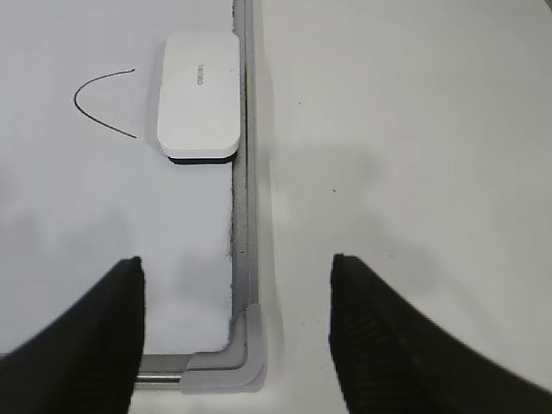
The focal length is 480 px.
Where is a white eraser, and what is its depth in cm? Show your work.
Position in the image: (199, 96)
Edge pixels: (160, 96), (239, 96)
Size in pixels = 239 - 160 = 79 px
True size ≈ 6.0 cm
Depth = focal length × true size / size in pixels = 480 × 6.0 / 79 = 36.5 cm
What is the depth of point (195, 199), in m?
0.348
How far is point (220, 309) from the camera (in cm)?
30.4
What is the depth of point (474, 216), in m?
0.359
